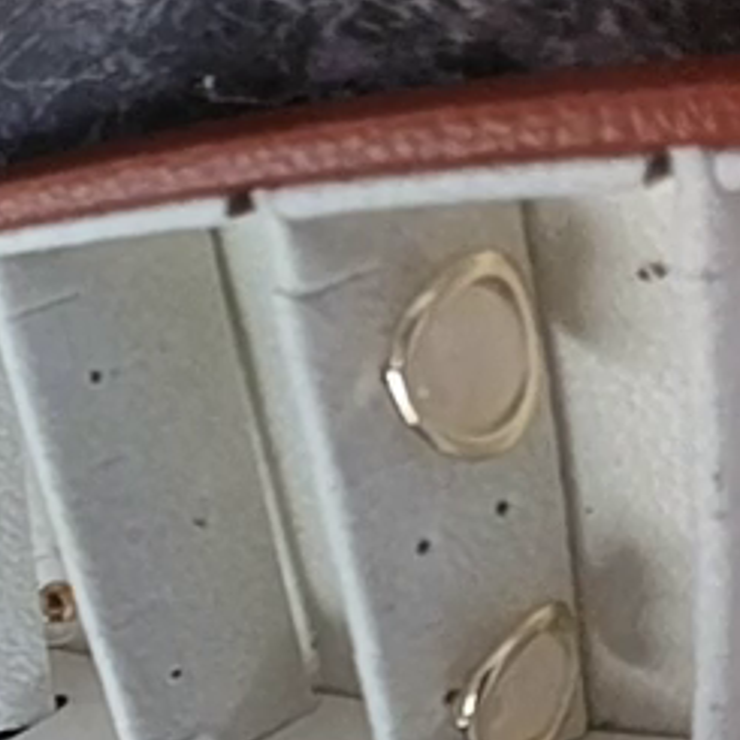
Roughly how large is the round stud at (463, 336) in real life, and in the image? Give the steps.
Actual size ~ 1.3 cm
Edges: (463, 258), (463, 457)
Size in the image = 457 - 258 = 199 px
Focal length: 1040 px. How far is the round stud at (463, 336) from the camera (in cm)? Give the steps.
Depth = focal length * actual size / size in the image = 1040 * 1.3 / 199 = 6.8 cm
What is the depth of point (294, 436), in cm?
8.7
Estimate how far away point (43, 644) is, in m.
0.105
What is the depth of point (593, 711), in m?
0.088
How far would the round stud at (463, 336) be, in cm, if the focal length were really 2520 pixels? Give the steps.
Depth = focal length * actual size / size in the image = 2520 * 1.3 / 199 = 16.5 cm
